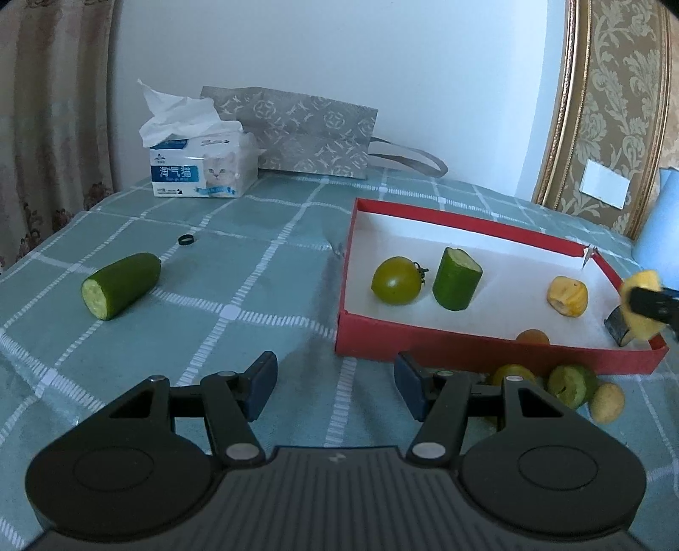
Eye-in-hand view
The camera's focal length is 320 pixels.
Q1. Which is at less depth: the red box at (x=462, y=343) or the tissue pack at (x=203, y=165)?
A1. red box

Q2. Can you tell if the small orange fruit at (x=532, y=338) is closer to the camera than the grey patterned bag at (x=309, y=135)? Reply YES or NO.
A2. YES.

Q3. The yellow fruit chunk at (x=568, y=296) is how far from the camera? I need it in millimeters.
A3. 241

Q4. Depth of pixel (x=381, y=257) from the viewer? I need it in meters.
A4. 0.287

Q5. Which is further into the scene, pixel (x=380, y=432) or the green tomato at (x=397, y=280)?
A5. green tomato at (x=397, y=280)

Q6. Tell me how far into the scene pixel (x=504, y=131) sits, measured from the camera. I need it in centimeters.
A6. 65.1

